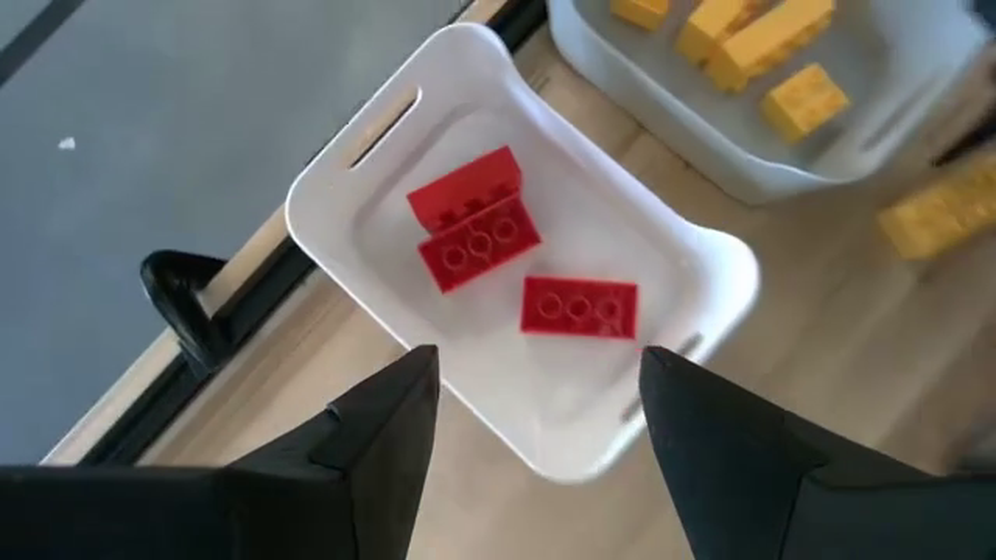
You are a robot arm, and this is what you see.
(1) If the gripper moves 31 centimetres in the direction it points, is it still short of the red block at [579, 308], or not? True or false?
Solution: false
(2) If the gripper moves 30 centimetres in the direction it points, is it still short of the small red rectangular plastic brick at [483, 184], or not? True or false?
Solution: false
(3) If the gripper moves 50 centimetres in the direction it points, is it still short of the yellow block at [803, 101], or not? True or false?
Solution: false
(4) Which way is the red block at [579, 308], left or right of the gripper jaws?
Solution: right
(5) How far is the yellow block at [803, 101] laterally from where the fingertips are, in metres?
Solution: right: 0.161 metres
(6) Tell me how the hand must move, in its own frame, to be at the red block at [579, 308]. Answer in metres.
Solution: right: 0.033 metres, then down: 0.054 metres, then forward: 0.165 metres
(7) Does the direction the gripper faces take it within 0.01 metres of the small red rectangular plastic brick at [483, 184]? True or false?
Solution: false
